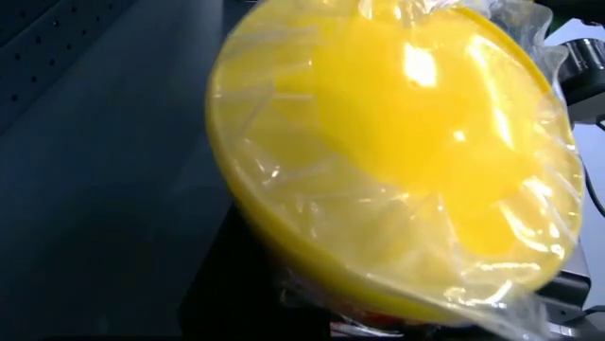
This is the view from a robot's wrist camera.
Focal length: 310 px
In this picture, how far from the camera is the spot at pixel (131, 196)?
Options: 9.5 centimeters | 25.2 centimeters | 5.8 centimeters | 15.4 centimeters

25.2 centimeters

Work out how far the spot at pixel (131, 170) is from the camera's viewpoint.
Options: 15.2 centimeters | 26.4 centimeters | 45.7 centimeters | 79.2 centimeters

26.4 centimeters

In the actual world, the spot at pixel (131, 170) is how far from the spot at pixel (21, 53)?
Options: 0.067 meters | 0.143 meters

0.143 meters

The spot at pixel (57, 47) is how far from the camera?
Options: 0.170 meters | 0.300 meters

0.300 meters

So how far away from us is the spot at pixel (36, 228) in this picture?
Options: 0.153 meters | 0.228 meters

0.228 meters

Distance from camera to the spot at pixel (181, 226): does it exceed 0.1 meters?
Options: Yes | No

Yes

